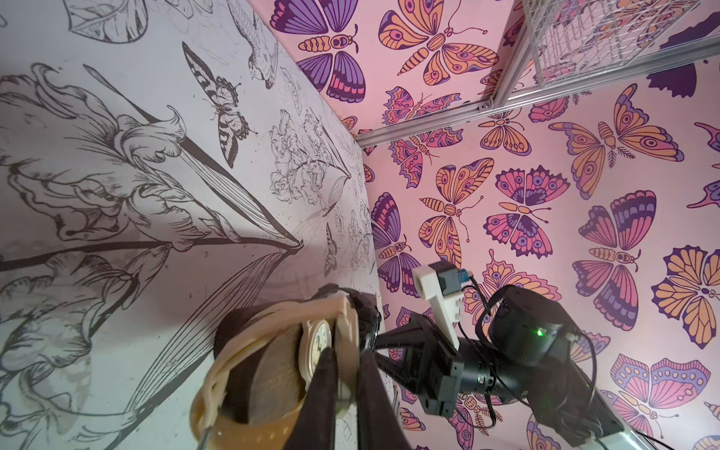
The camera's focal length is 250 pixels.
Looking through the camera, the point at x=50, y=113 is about 0.123 m away.
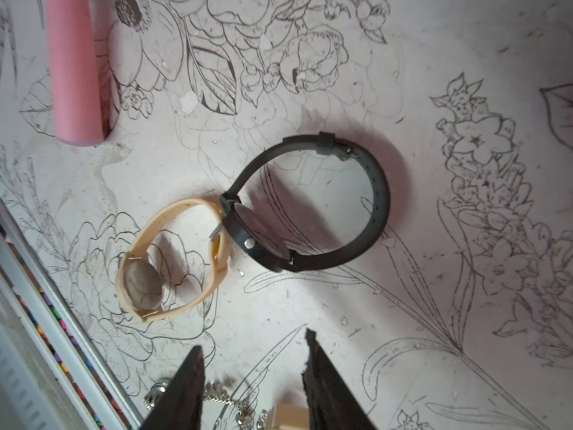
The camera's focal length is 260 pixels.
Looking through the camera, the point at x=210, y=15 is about 0.135 m away.
